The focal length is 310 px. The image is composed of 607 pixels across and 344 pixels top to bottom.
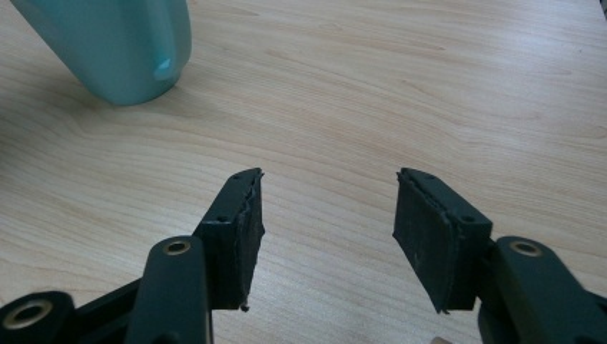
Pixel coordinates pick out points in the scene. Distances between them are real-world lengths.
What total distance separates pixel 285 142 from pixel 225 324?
11.2 centimetres

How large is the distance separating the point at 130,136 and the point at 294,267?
143 mm

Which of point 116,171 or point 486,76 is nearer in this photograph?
point 116,171

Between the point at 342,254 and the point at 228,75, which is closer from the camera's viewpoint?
the point at 342,254

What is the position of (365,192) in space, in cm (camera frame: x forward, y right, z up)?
(18.1, 3.6, -1.2)

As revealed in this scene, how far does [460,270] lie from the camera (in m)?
0.073

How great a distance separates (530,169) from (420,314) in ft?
0.389

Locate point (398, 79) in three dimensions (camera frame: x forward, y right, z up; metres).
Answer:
(0.242, 0.075, 0.072)

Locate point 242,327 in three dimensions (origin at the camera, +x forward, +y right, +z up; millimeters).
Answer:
(139, -27, -70)

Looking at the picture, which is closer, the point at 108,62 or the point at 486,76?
the point at 108,62

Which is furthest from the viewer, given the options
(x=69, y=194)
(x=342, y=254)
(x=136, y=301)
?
(x=69, y=194)

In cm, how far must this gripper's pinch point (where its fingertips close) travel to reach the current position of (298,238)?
6.1

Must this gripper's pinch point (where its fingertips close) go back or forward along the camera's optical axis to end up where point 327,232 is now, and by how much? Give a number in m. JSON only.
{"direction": "forward", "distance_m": 0.054}

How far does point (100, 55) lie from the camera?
191mm

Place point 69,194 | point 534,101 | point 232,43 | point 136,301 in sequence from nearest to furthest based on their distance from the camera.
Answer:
point 136,301
point 69,194
point 534,101
point 232,43

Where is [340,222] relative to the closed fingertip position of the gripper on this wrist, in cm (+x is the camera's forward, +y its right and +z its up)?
(5.8, 1.1, -2.1)

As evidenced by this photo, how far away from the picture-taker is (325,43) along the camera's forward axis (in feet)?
0.893

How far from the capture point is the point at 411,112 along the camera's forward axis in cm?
22.0

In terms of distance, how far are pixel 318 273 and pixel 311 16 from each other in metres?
0.248

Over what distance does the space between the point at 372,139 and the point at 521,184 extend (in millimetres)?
91

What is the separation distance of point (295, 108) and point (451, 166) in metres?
0.111

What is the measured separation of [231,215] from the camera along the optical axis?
0.074 m

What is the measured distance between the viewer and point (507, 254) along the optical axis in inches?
2.53

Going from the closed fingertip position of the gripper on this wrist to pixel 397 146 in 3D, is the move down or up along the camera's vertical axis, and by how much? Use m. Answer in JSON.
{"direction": "up", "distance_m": 0.023}

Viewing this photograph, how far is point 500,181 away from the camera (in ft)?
0.607

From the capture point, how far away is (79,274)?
0.154m

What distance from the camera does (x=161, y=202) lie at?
17.9cm
